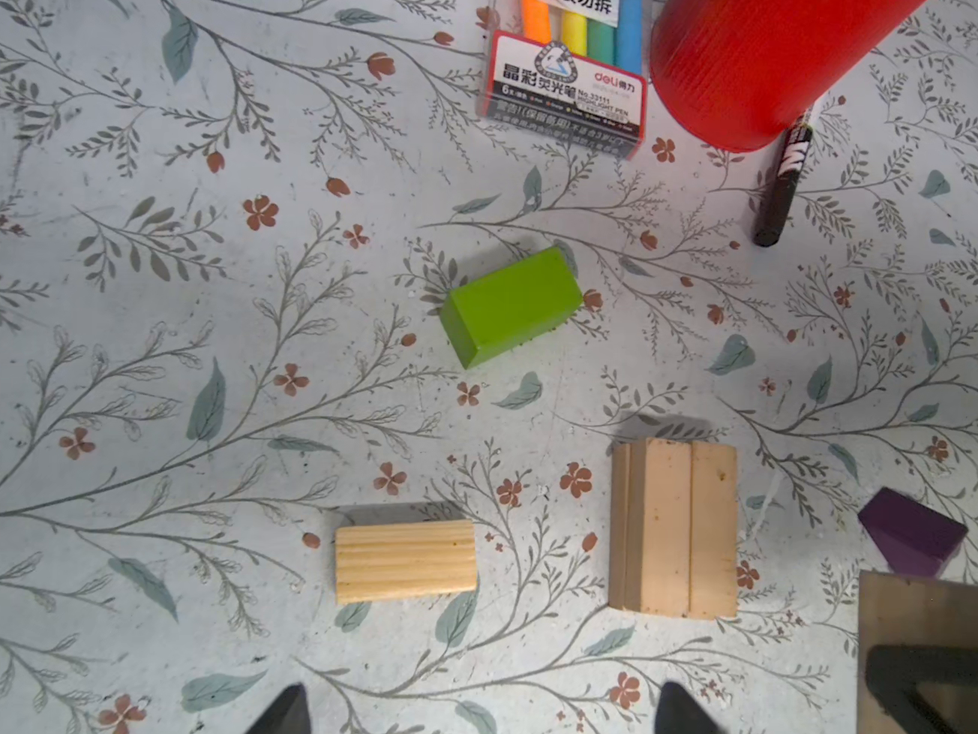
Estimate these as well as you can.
- To grasp the lime-green block @ column 511, row 305, what opening width is needed?
Options: 1.4 cm | 2.2 cm | 3.4 cm | 5.2 cm
- 3.4 cm
- Depth estimate for the lime-green block @ column 511, row 305, please.
Options: 14.5 cm | 23.5 cm | 5.5 cm | 9.0 cm
- 23.5 cm
- Depth check: which is nearer the camera, the black pen or the grooved pale block @ column 404, row 561?
Options: the black pen | the grooved pale block
- the grooved pale block
